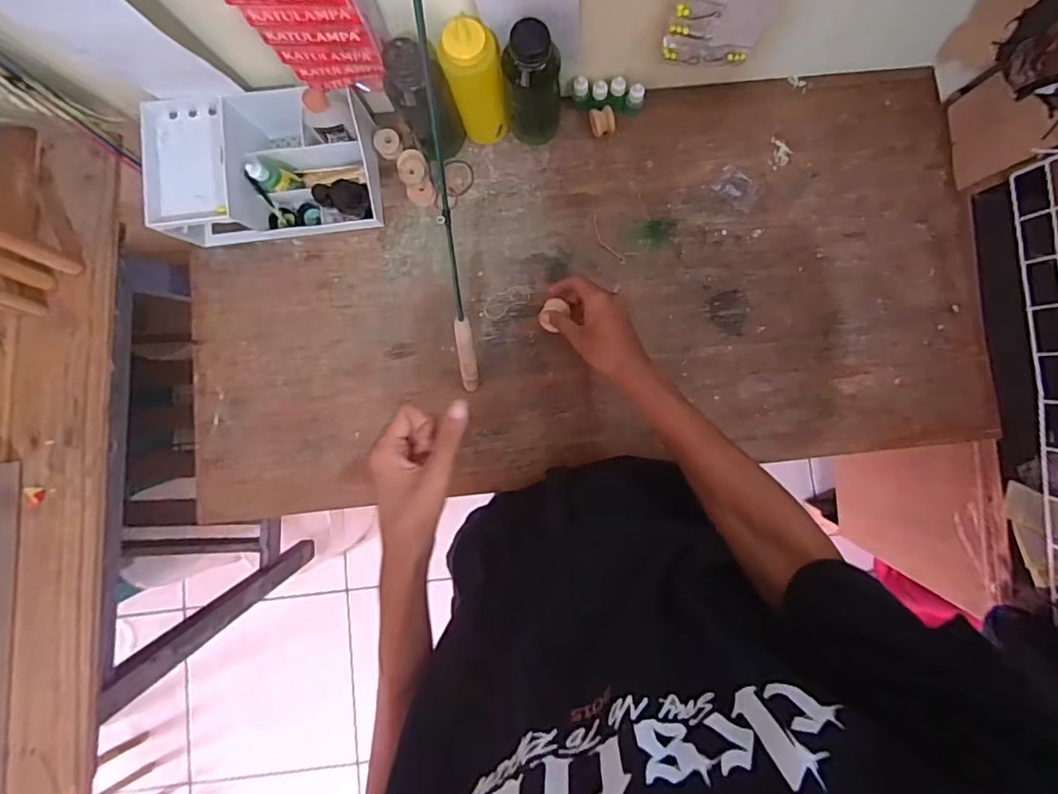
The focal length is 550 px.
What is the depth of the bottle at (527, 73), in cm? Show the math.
Endpoints: (531, 17), (531, 144)
Real size ≈ 14.5 cm
Apparent size = 144 − 17 = 127 px
Distance = focal length × real size / apparent size = 550 × 14.5 / 127 = 62.8 cm
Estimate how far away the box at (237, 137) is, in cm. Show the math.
Endpoints: (141, 181), (378, 158)
Real size ≈ 28.4 cm
Apparent size = √((378 − 141)² + (181 − 158)²) = 238 px
Distance = focal length × real size / apparent size = 550 × 28.4 / 238 = 65.6 cm
